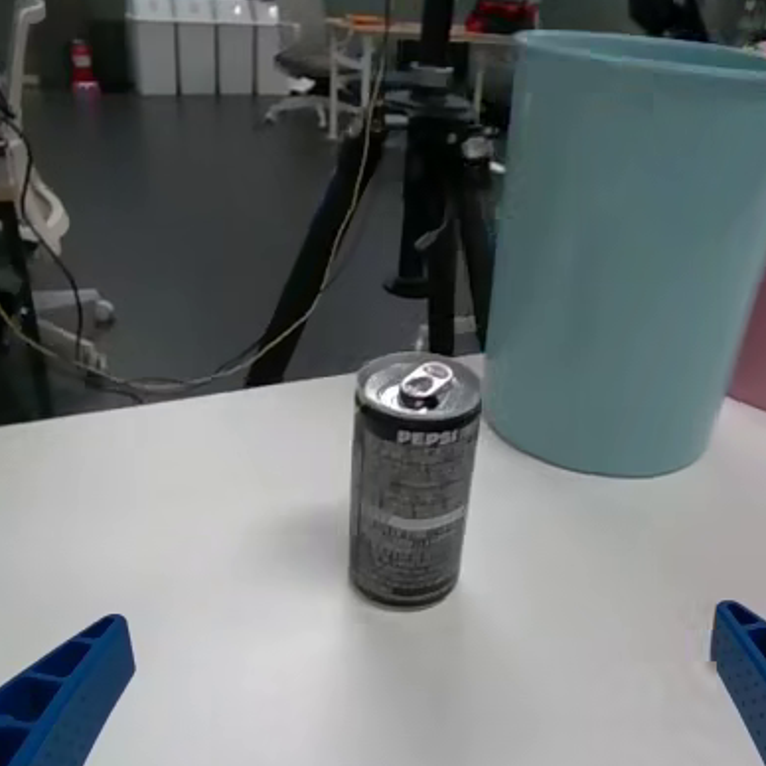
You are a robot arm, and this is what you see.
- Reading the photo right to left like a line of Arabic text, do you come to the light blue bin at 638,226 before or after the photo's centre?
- Before.
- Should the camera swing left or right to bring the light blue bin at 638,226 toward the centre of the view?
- Right.
